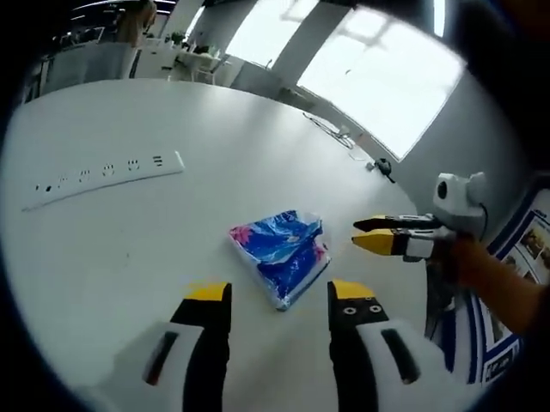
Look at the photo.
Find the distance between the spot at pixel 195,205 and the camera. The spot at pixel 195,205 sits about 21.8 cm away.
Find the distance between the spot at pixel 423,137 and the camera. The spot at pixel 423,137 sits about 141.0 cm away.
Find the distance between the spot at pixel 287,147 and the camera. The spot at pixel 287,147 sits about 51.8 cm away.
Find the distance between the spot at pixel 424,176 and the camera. The spot at pixel 424,176 sits about 150.9 cm away.
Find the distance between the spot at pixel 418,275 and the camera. The spot at pixel 418,275 sits about 41.0 cm away.
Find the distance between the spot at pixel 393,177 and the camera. The spot at pixel 393,177 sits about 175.1 cm away.
